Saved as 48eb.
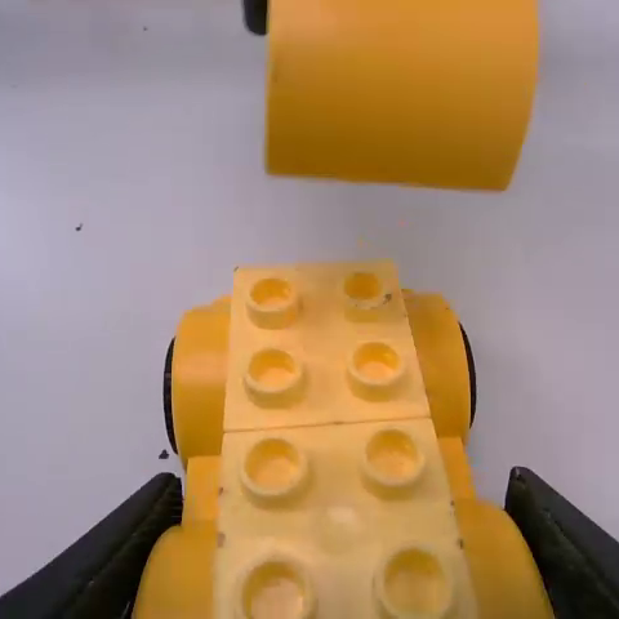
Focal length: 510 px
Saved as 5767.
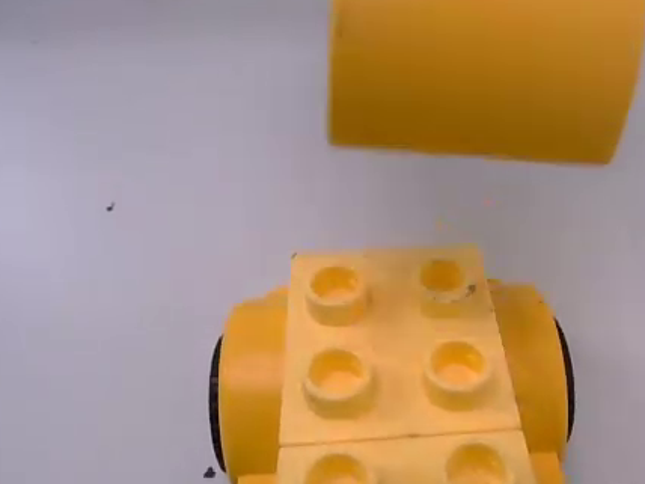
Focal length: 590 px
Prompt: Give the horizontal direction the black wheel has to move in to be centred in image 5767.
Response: right

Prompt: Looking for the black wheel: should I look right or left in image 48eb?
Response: left

